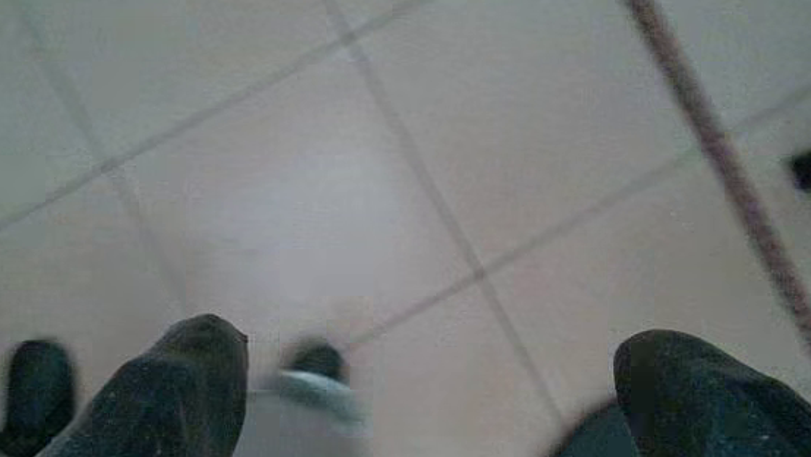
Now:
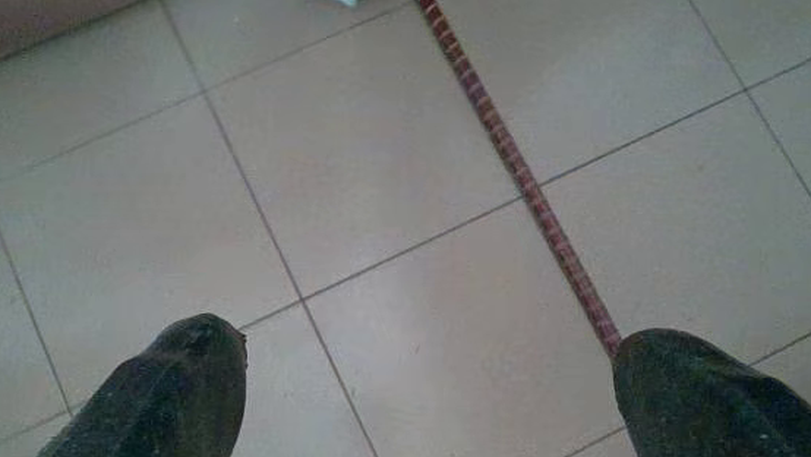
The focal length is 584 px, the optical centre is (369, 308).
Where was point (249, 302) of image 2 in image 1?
[283, 40]
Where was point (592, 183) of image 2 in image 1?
out of view
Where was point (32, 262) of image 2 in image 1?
[32, 6]
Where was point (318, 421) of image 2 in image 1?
[368, 160]
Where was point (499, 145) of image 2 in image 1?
out of view
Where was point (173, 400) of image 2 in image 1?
on the gripper
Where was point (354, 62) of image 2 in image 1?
out of view
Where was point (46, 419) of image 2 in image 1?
[76, 177]
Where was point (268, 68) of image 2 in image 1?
out of view
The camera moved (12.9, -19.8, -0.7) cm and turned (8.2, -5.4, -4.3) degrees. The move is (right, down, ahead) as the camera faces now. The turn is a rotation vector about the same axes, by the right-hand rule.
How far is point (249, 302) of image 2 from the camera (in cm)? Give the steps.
Same point in image 1: (283, 40)
Lens distortion: small
Without the rotation = (283, 40) rotated by (-8.2, 5.4, 4.3) degrees = (358, 134)
Shift in y = 134 − 302 = -168 px
Pixels from centre = 134 − 308 = -174 px
Depth = (focal length × move down − pixels from centre × move ahead) / shift = (584 × (-19.8) − (-174) × (-0.7)) / (-168) = (-11563.2 − 121.8) / (-168) = -11685 / (-168) = 69.6 cm
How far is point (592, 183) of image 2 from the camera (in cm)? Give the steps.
Same point in image 1: out of view, so can't triangulate
Estimated depth ≈ 71.8 cm
